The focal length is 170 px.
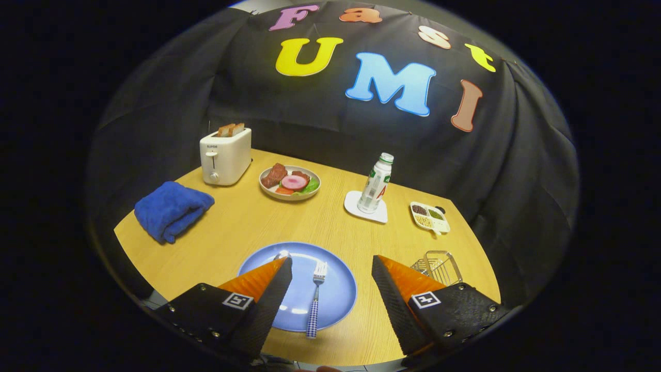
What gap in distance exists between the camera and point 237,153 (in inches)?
17.84

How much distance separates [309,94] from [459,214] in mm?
894

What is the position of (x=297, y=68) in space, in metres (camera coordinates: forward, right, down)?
(0.502, -0.156, -0.584)

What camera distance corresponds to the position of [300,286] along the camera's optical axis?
244 mm

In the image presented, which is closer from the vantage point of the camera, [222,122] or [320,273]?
[320,273]

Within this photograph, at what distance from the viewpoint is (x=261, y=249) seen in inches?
10.82

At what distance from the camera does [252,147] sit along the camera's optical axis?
2.515 ft

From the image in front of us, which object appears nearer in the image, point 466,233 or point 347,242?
point 347,242

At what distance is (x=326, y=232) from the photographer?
396 millimetres

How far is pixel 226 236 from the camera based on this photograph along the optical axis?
304 mm

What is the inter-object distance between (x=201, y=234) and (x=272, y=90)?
0.698 metres

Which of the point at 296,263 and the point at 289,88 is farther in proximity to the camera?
the point at 289,88

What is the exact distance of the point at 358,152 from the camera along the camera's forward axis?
68.1cm

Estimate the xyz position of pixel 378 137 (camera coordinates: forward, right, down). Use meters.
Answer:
(0.625, 0.171, -0.254)

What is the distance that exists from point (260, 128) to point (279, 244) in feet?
2.166

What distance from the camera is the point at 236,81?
1.845ft

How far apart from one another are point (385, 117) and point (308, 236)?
55.2 cm
